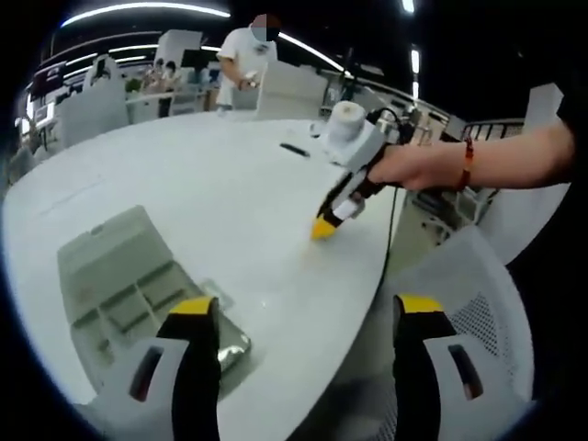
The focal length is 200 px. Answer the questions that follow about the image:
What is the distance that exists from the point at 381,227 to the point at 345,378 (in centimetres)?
31.6

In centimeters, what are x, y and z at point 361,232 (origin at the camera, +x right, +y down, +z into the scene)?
(11.4, 3.6, 36.1)

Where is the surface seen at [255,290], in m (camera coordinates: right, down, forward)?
(-0.055, 0.091, 0.215)

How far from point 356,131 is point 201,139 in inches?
22.87

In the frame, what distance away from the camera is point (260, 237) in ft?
0.949

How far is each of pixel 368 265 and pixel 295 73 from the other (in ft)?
3.966

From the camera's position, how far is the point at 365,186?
236 millimetres

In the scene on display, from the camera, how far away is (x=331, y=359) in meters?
0.164

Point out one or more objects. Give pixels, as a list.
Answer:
- fixture (128, 286)

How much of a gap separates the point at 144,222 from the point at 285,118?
117.1cm

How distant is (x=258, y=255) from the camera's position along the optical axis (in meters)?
0.260

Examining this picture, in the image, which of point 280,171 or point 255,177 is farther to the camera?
point 280,171

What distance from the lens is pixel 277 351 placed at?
0.161m

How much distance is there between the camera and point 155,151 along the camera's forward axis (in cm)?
44.4

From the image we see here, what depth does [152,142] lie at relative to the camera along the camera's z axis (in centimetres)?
48.5

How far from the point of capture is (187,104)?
7.234ft

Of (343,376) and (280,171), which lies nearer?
(343,376)

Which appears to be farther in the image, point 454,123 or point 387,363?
point 454,123
